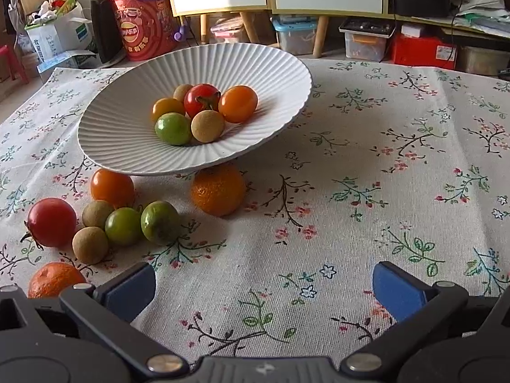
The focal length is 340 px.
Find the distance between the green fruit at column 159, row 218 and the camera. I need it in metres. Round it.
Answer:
0.20 m
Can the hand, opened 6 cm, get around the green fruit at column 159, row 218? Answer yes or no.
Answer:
yes
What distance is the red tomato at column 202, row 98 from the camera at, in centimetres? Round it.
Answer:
28 cm
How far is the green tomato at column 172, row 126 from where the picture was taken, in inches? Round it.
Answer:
11 in
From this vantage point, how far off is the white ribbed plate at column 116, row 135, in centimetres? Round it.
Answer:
27 cm
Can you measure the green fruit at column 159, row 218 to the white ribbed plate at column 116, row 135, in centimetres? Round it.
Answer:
12 cm
